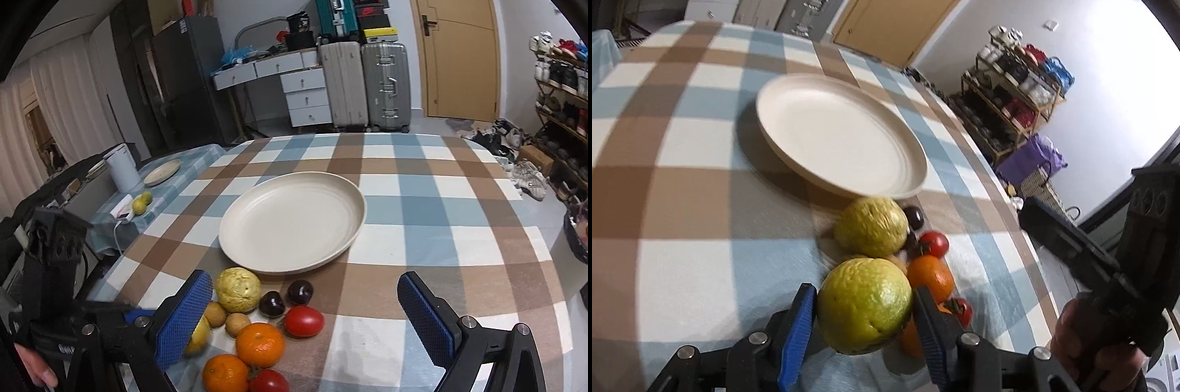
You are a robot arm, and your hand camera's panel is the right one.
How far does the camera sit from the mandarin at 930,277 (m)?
About 0.199m from the camera.
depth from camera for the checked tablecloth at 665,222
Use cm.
The camera is 14.2cm from the checked tablecloth at 665,222.
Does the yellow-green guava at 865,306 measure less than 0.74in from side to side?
nope
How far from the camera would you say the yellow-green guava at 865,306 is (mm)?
The camera is 101mm from the yellow-green guava at 865,306.
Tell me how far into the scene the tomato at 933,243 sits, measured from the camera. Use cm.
Around 23.7cm.
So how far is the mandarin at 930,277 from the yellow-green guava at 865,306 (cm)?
About 11.3cm apart.
